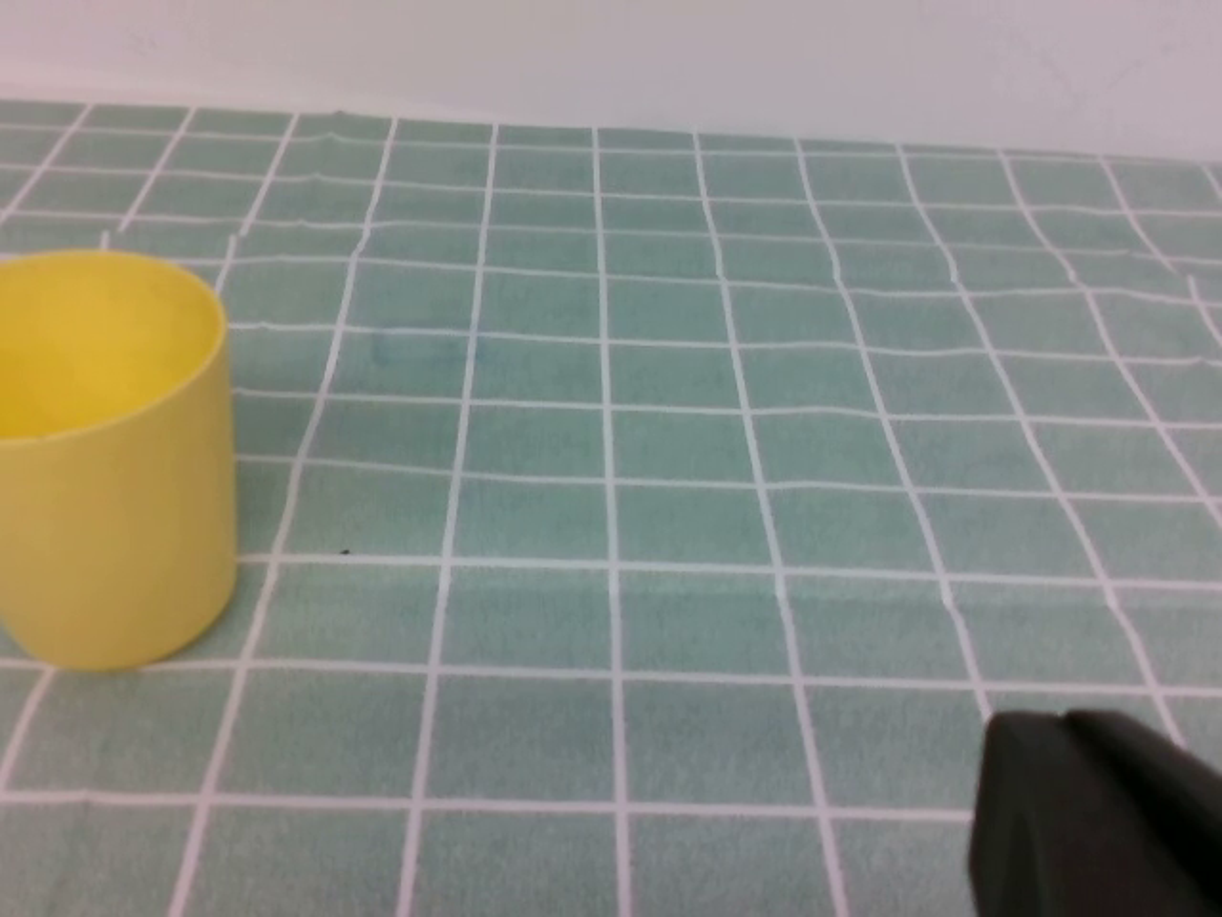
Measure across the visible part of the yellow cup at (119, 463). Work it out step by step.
Actual span ≈ 10.5 cm
Edges: (119, 253), (119, 669)
Span in pixels = 669 - 253 = 416 px
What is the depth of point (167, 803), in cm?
27.1
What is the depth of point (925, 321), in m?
0.46
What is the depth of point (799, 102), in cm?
57.6
